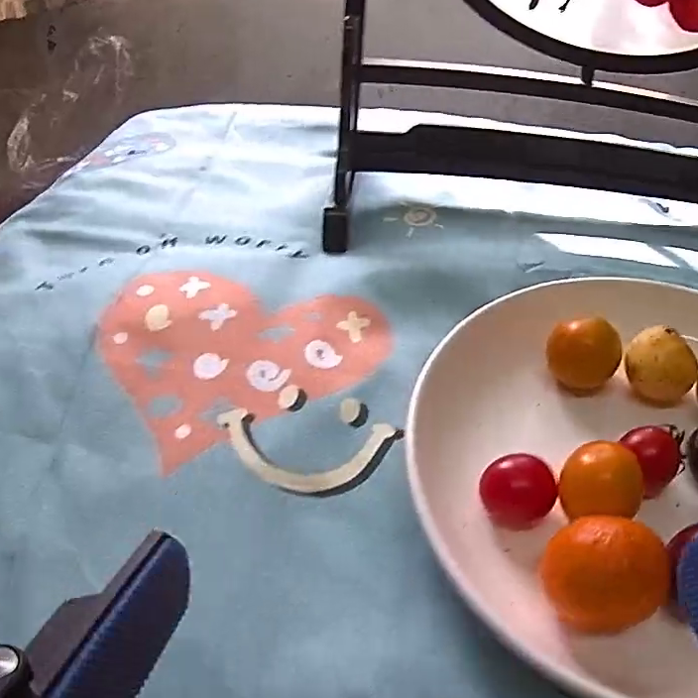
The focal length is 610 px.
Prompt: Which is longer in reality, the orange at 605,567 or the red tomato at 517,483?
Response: The orange

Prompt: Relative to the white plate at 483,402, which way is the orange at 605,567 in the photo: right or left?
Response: Right

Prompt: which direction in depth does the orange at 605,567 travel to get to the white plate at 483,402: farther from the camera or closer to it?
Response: Farther

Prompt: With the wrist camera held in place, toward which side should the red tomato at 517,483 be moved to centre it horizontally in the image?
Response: Left

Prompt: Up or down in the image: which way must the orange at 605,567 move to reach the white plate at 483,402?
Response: Up

